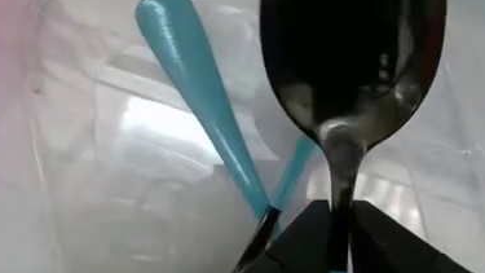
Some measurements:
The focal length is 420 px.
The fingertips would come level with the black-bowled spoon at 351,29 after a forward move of 0.6 inches.
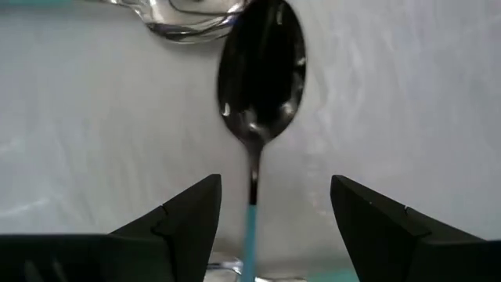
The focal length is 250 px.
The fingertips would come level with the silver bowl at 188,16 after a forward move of 1.6 inches.
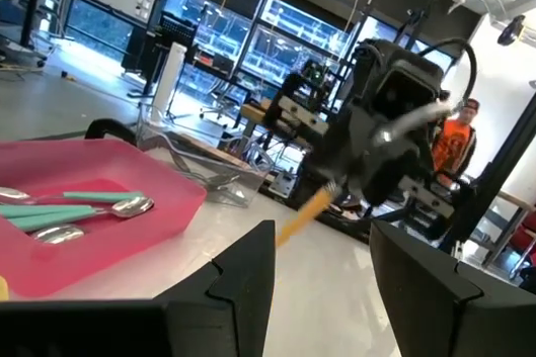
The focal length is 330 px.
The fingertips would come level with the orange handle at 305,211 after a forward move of 4.2 inches.
